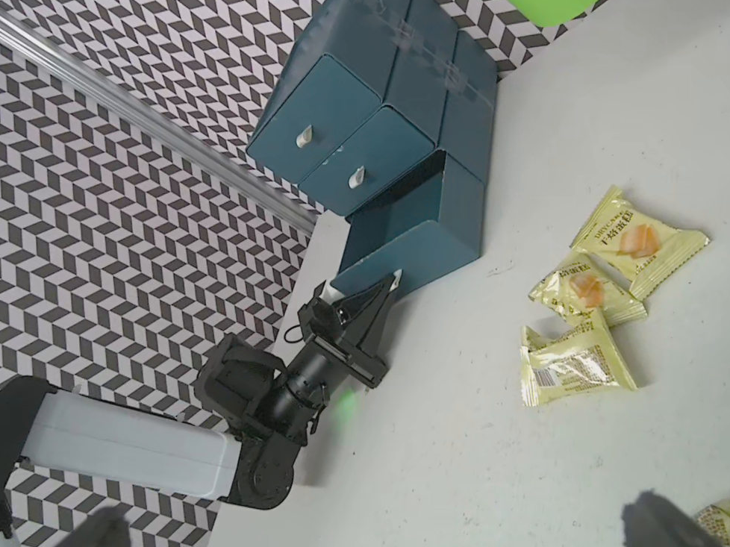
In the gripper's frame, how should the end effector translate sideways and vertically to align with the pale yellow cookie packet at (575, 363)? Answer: Right by 148 mm, down by 131 mm
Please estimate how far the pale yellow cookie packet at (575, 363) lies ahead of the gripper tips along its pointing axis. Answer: 196 mm
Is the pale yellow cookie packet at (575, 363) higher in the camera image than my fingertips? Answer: Yes
